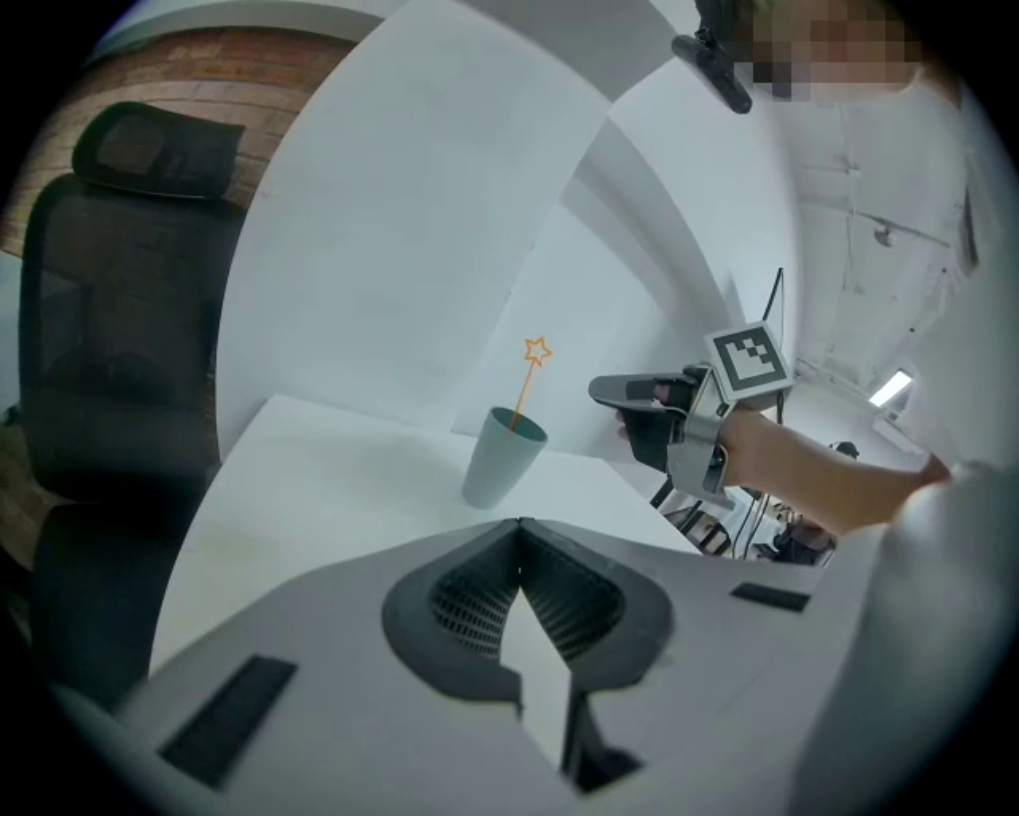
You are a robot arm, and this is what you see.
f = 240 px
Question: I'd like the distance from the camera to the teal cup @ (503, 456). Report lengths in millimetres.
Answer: About 259 mm.

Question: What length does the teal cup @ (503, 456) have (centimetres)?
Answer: It's about 13.4 cm long.

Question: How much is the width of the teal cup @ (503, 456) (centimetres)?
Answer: The teal cup @ (503, 456): about 6.6 cm.

